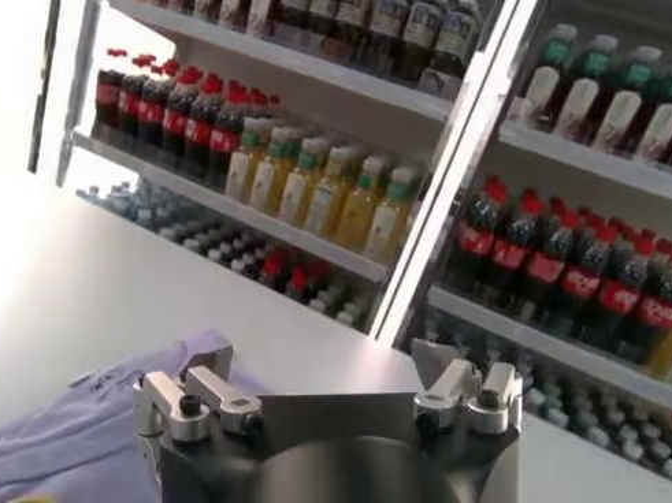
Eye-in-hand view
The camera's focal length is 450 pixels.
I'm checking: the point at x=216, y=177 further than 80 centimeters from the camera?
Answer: yes
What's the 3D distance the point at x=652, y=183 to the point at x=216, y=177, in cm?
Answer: 89.7 centimeters
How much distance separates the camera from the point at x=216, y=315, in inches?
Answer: 15.4 inches
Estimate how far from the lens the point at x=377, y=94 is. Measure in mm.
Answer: 939 millimeters
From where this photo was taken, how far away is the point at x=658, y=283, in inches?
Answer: 33.8 inches
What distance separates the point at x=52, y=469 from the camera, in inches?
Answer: 8.1 inches
